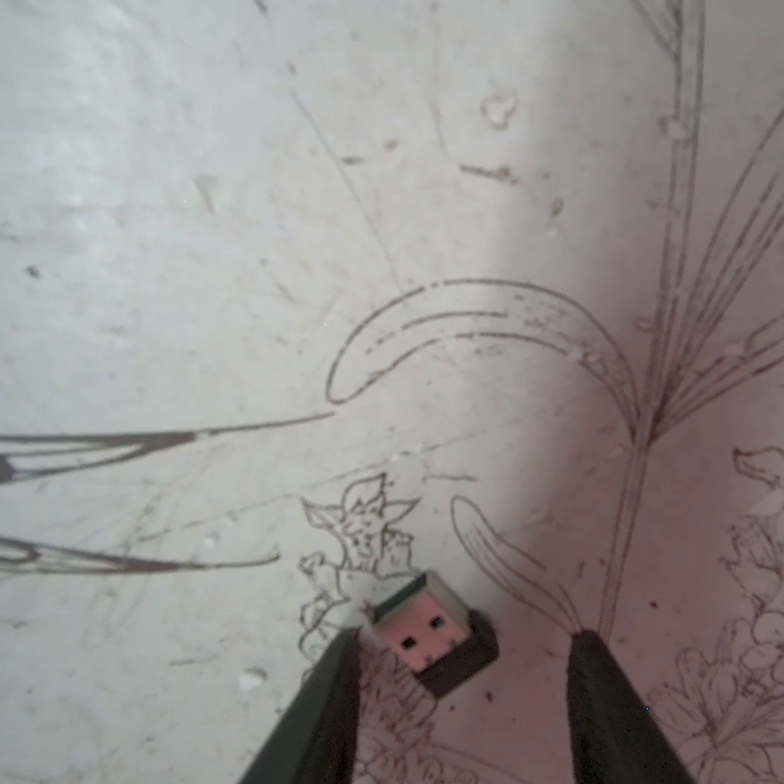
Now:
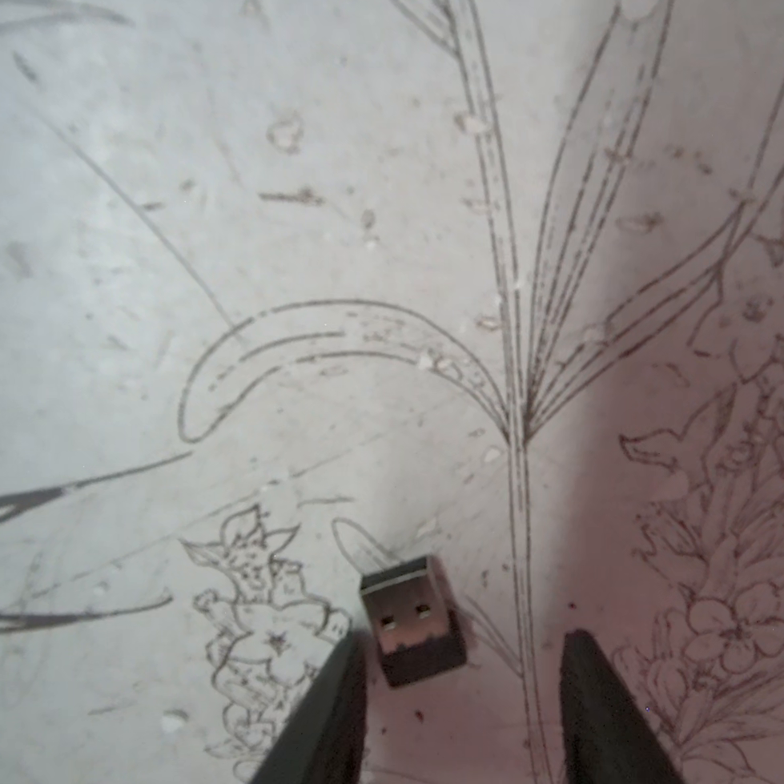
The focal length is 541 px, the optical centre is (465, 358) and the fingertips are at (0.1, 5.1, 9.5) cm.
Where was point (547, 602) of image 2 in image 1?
[632, 599]
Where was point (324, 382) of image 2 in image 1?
[477, 360]
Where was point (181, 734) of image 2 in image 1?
[256, 693]
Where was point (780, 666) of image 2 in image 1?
out of view
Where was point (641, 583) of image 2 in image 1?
[720, 590]
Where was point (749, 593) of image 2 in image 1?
out of view
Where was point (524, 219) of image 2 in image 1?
[699, 228]
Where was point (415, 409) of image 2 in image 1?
[556, 399]
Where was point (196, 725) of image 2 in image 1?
[273, 685]
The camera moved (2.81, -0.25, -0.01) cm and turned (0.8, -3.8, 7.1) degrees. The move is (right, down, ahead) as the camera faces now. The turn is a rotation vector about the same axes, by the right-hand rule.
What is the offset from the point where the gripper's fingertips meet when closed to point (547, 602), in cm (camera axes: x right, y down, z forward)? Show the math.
Match in image 1: (632, 599)
Lens distortion: small
Corrected for the turn = (632, 599) rotated by (-0.8, 3.8, -7.1) degrees = (703, 589)
Disparity in x = 703 - 547 = 156 px
Pixels from centre = 703 - 465 = 238 px
Depth = (focal length * move right - pixels from centre * move ahead) / disparity = (541 * 2.81 - 238 * (-0.01)) / 156 = (1520.21 - (-2.38)) / 156 = 1522.59 / 156 = 9.8 cm
Right of the camera ~ 1.5 cm
Down from the camera ~ 4.1 cm
From the fingertips = (right, down, depth) - fingertips = (1.5, 4.1, 9.8) - (0.1, 5.1, 9.5) = (1.4, -1.0, 0.3) cm
Is that point where the fingertips would close? maybe
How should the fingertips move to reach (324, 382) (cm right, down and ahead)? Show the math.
Match in image 1: (477, 360)
Lens distortion: small
Corrected for the turn = (477, 360) rotated by (-0.8, 3.8, -7.1) degrees = (514, 364)
Disparity in x = 514 - 324 = 190 px
Pixels from centre = 514 - 465 = 49 px
Depth = (focal length * move right - pixels from centre * move ahead) / disparity = (541 * 2.81 - 49 * (-0.01)) / 190 = (1520.21 - (-0.49)) / 190 = 1520.7 / 190 = 8.0 cm
Right of the camera = (x - centre x) * depth / focal length = (324 - 465) * 8.0 / 541 = -2.1 cm
Down from the camera = (y - centre y) * depth / focal length = (382 - 358) * 8.0 / 541 = 0.4 cm
From the fingertips = (right, down, depth) - fingertips = (-2.1, 0.4, 8.0) - (0.1, 5.1, 9.5) = (-2.2, -4.7, -1.5) cm
Is that point where the fingertips would close? no
